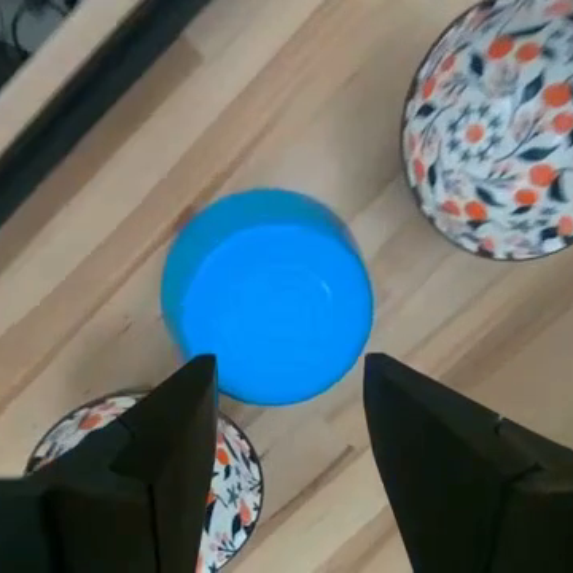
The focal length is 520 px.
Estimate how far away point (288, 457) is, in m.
0.32
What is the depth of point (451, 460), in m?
0.07
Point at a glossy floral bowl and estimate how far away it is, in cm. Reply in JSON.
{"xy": [532, 102], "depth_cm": 25.5}
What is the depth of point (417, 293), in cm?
30.3
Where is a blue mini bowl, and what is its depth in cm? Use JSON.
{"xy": [266, 284], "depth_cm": 24.2}
